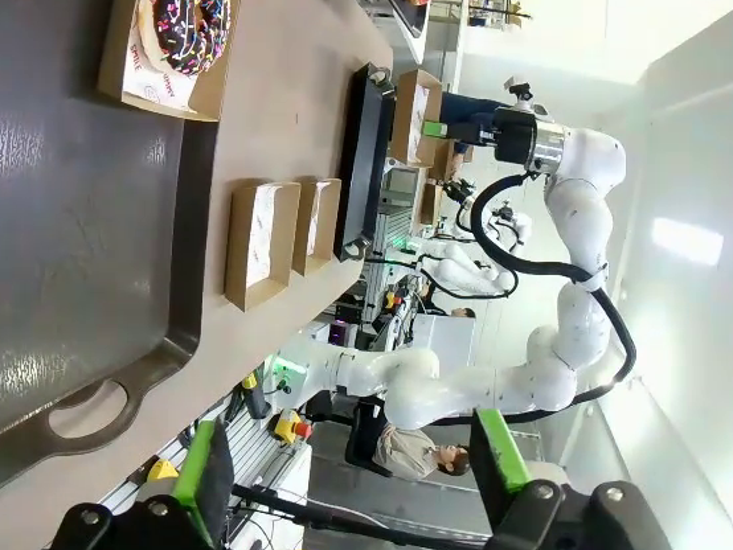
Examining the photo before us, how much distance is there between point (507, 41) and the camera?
13.082 feet

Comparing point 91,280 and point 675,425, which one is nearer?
point 91,280

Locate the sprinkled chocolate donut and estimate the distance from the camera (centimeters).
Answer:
(188, 11), 28.6 centimeters

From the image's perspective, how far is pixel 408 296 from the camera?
324.7 cm

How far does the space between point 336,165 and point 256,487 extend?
2.717ft

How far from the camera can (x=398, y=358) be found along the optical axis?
1.152 m

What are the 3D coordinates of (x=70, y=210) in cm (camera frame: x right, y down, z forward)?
(-19.9, -4.3, 27.9)

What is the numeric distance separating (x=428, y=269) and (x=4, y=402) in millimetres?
3361

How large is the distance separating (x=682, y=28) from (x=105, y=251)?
4.333m

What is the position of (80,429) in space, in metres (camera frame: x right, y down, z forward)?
(-0.218, 0.118, 0.308)

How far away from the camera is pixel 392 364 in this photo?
114.4cm

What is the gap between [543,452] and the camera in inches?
186.81

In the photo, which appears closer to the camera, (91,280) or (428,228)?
(91,280)

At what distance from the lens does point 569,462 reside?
13.146 feet

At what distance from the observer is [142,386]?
370 mm

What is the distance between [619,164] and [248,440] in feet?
3.214

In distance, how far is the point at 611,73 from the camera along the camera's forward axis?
3.751 meters

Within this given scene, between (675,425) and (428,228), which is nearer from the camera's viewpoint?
(675,425)
